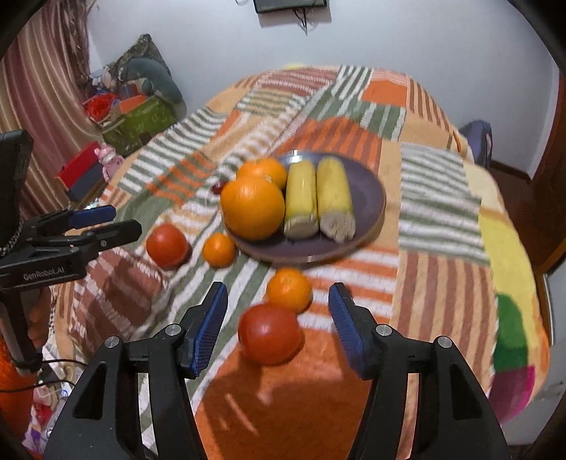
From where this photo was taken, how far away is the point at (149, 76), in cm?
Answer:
Somewhere near 104.9cm.
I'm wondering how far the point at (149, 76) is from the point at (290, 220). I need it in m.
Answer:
About 1.671m apart.
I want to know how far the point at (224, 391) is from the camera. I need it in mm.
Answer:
Maybe 124mm.
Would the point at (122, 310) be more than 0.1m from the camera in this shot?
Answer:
yes
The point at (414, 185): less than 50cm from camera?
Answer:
yes
